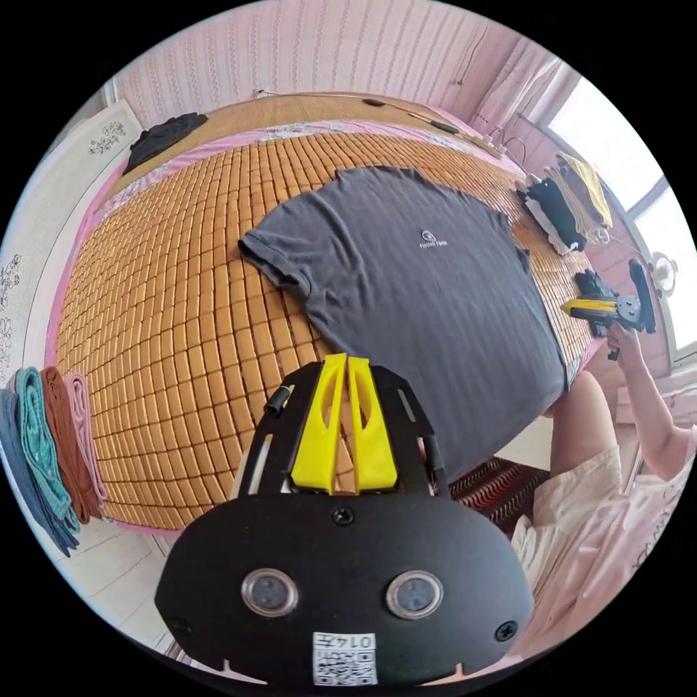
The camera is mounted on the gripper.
[INFO] direct distance the gray short sleeve shirt located at 414,290–pixel 274,370: 0.21 meters
[INFO] pixel 386,394 z-depth: 0.09 meters
[INFO] est. distance pixel 386,394 to pixel 417,296: 0.21 meters
[INFO] pixel 274,370 compared to the gray short sleeve shirt located at 414,290, nearer: pixel 274,370
